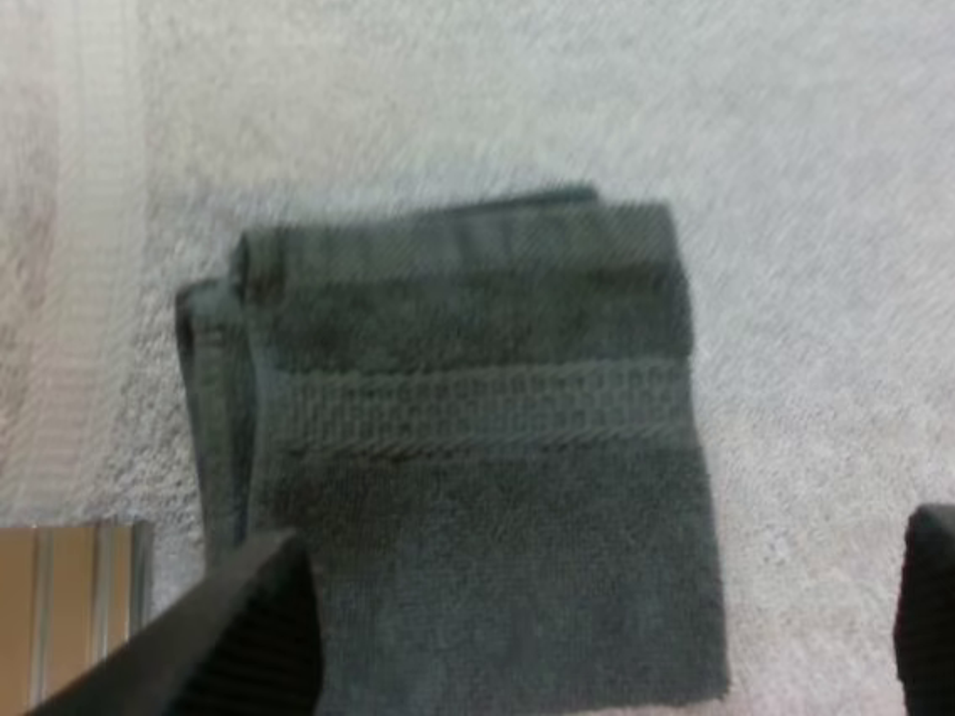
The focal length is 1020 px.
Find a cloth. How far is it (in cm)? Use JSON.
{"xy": [449, 395], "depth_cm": 30.6}
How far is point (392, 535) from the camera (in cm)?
29.8
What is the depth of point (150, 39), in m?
0.37
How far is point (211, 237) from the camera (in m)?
0.36
